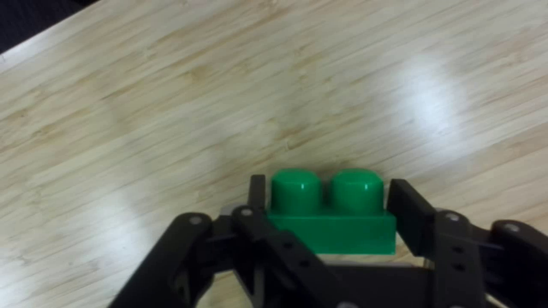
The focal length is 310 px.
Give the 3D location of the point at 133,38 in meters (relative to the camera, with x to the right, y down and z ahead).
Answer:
(-0.076, -0.063, 0.170)

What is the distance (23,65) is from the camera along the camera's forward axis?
173mm

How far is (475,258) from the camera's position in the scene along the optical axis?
0.300ft

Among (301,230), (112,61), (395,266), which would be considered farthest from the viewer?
(112,61)

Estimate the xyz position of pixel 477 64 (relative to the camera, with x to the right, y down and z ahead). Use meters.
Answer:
(0.113, -0.051, 0.175)

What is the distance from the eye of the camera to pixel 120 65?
174mm

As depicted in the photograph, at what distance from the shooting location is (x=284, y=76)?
0.577 feet

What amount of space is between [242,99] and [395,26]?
0.302ft

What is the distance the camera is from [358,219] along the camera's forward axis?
150mm

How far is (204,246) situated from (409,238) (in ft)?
0.299

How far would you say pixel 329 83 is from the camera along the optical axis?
177 millimetres

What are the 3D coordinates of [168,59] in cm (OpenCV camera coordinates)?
(-5.8, -5.3, 17.3)

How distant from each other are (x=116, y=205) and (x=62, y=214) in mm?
35

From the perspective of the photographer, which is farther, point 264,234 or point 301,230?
point 301,230

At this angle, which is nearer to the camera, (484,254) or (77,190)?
(484,254)

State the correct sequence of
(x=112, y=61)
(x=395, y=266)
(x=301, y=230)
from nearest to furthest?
(x=395, y=266), (x=301, y=230), (x=112, y=61)

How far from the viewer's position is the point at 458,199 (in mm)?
194

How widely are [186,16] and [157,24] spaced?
0.054ft

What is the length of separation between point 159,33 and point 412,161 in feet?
0.531

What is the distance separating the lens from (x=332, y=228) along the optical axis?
0.151 m

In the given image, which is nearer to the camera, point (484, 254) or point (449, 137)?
point (484, 254)

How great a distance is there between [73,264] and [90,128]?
0.301 ft

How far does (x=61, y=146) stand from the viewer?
0.185 meters
